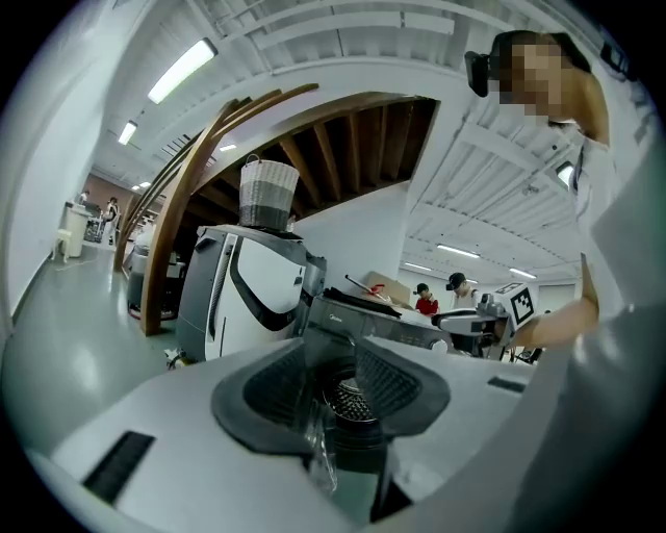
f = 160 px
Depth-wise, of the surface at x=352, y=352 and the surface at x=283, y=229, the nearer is the surface at x=352, y=352.
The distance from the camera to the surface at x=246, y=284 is 73.1cm.
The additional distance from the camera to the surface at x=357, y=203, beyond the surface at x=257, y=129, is 112.6cm.
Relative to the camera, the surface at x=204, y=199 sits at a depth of 125.0cm.
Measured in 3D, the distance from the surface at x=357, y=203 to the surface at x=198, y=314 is 210.5cm.
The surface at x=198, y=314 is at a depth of 71.2cm.
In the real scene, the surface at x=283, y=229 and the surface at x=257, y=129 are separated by 89.4cm, point to point.
